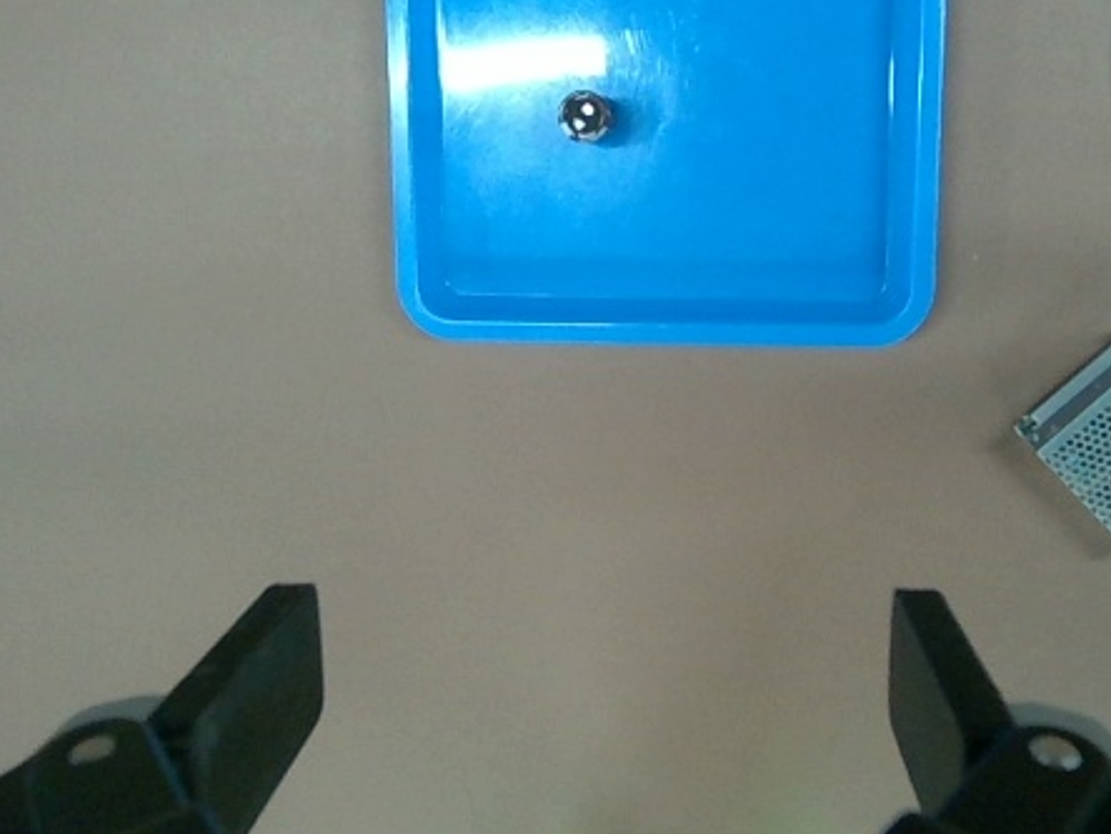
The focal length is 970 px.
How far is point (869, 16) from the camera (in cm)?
59.5
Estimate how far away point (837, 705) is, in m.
0.664
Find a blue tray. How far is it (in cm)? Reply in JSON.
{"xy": [754, 41], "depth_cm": 60.1}
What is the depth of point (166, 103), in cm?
62.8
